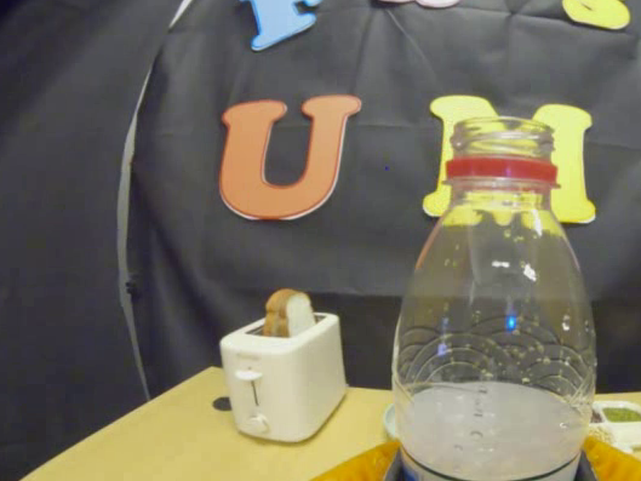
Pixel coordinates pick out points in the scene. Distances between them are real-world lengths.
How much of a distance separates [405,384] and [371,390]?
57.1 cm

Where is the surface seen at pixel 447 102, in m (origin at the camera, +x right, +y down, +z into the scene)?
(0.230, -0.328, 0.738)

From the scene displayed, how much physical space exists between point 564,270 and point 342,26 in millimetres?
942

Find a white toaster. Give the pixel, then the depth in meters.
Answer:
(284, 374), 0.455 meters

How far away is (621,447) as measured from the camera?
1.023 feet

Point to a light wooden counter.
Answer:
(158, 465)

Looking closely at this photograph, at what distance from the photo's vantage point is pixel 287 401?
45.2 centimetres

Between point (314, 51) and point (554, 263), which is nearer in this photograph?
point (554, 263)

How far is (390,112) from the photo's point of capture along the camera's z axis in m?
0.765

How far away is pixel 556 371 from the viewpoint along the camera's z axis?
0.080 m

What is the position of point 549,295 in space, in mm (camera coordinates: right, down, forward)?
(56, 15, 85)

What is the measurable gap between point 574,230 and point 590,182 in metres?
0.125

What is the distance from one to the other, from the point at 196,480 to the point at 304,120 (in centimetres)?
73.4

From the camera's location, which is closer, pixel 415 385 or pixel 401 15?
pixel 415 385

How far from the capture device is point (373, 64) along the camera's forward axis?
788 mm

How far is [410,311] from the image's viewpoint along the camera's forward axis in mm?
104

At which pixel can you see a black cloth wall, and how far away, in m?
(344, 270), 0.745 m

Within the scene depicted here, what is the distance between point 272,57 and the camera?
85.5cm

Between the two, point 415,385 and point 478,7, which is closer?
point 415,385

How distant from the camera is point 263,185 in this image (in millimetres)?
815
